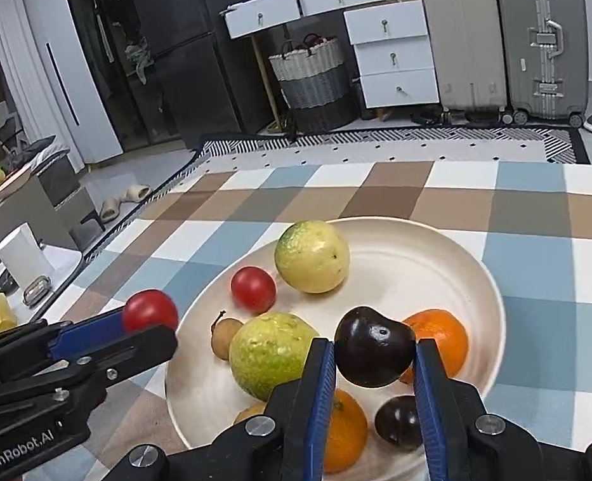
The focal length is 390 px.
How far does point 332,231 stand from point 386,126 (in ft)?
5.197

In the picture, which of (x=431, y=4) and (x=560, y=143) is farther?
(x=431, y=4)

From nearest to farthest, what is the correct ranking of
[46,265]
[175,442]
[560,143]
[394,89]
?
[175,442] < [46,265] < [560,143] < [394,89]

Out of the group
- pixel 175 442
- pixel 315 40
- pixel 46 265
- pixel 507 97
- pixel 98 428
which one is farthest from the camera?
pixel 315 40

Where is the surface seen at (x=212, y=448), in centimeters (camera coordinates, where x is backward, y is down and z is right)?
(-7.1, 4.2, -1.9)

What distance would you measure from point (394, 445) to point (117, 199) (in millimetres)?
2161

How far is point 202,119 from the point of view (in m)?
2.169

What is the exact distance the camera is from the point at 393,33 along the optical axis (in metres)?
1.418

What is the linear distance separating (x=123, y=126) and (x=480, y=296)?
3.004 m

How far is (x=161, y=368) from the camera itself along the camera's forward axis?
261 millimetres

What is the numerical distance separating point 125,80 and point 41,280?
219.5 cm

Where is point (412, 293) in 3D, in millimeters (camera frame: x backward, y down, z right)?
(-233, 33, 72)

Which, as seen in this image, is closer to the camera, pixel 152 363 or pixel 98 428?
pixel 152 363

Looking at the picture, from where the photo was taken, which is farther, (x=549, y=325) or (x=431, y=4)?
(x=431, y=4)

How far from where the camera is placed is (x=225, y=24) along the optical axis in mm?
1805

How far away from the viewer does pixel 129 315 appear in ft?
0.595

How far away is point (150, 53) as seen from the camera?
6.953 feet

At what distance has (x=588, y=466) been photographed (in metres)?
0.050

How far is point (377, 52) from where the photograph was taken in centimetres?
151.2

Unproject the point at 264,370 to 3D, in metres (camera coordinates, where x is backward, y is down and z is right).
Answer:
(-0.174, 0.059, -0.016)

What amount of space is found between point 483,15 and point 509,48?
167mm

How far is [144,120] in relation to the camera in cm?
253.2

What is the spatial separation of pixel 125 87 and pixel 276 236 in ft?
8.574
